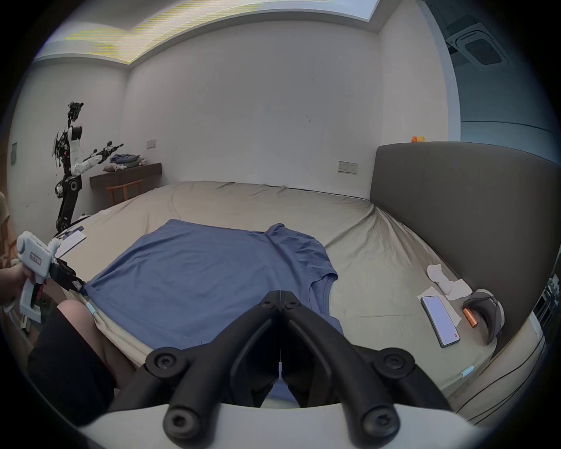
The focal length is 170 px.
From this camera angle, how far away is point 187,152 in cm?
146.2

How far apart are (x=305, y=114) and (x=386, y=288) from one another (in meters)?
1.41

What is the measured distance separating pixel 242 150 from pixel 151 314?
1.46 meters

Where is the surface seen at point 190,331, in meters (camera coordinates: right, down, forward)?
(-0.166, 0.196, 0.235)

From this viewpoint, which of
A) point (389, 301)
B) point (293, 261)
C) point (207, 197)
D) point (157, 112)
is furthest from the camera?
point (157, 112)

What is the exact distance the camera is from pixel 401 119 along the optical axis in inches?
33.21

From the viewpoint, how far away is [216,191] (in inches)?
47.10

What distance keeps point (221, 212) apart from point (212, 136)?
1049mm

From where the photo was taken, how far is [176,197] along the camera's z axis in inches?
39.89

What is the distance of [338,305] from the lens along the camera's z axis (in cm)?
32.8

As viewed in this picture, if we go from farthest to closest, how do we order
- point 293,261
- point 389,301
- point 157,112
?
point 157,112, point 293,261, point 389,301

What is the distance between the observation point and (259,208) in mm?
880

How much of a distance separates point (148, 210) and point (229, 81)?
136.0cm

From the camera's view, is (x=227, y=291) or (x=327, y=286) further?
(x=327, y=286)

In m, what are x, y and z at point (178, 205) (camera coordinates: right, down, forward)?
(-0.615, -0.120, 0.875)

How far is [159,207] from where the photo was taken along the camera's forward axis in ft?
2.67

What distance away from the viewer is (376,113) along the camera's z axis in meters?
1.11

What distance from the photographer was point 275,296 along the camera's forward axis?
0.330 ft

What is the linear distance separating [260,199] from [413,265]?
90.5 centimetres

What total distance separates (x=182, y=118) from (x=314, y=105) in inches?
52.30

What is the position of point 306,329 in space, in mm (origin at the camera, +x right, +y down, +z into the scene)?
(12, 48, 67)

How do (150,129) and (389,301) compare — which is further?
(150,129)

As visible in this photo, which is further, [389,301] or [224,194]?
[224,194]
